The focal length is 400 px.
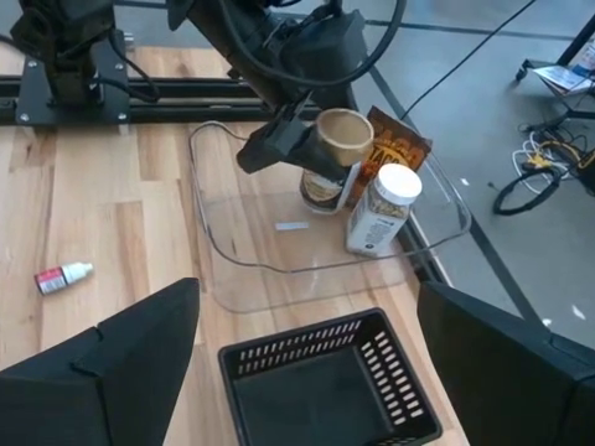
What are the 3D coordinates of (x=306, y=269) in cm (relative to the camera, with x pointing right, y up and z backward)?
(1.0, -5.1, -44.3)

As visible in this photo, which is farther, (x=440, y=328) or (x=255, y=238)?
(x=255, y=238)

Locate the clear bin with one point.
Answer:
(258,254)

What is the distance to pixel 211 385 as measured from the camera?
0.346 metres

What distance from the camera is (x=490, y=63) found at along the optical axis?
2804mm

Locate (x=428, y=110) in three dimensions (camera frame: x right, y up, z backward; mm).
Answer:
(728, 627, -2280)

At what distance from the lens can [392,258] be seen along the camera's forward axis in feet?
1.567

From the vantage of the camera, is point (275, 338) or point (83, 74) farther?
point (83, 74)

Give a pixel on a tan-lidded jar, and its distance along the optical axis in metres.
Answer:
[339,131], 0.400 metres

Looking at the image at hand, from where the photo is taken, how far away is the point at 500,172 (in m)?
2.066

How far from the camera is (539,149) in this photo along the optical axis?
7.320 feet

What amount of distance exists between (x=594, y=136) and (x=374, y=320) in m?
2.673

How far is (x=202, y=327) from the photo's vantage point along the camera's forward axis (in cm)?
37.5

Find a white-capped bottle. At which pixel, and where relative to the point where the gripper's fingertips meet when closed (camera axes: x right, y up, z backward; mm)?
(384,205), offset (79, 36, -286)

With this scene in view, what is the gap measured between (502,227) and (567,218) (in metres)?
0.398

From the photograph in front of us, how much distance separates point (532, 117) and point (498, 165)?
2.107 ft

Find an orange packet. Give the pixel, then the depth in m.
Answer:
[394,139], 0.437 m

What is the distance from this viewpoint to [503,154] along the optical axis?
218.1 centimetres

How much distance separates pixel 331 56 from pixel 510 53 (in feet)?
10.677

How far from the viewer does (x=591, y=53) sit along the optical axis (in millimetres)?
2571

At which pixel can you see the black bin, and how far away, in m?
[320,372], 0.374 m

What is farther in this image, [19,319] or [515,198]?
[515,198]
